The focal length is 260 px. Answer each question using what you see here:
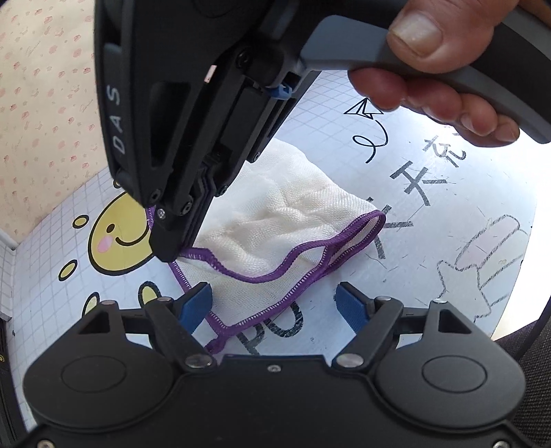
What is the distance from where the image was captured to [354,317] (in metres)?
0.114

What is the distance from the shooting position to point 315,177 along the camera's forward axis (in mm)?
198

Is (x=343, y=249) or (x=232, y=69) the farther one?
(x=343, y=249)

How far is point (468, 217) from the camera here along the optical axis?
0.175 meters

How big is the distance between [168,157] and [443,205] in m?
0.215

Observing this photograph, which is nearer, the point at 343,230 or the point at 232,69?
the point at 232,69

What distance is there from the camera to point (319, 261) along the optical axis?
0.165 metres

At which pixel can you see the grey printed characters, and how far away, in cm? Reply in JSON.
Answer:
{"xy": [417, 186], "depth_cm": 20.4}

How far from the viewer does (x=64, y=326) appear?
0.167 m

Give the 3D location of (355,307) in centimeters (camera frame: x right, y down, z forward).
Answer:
(3.9, 3.8, 11.1)

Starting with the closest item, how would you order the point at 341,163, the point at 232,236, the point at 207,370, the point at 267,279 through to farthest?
the point at 207,370, the point at 267,279, the point at 232,236, the point at 341,163

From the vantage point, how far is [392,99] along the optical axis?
0.063m

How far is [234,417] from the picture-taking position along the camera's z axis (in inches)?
1.65

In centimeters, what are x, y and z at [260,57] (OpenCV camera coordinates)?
(-0.4, -4.9, 6.3)

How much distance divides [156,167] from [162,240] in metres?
0.068

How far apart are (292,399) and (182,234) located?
0.090 m

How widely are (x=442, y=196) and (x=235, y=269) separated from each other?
0.615 feet

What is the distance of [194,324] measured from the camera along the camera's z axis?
110mm
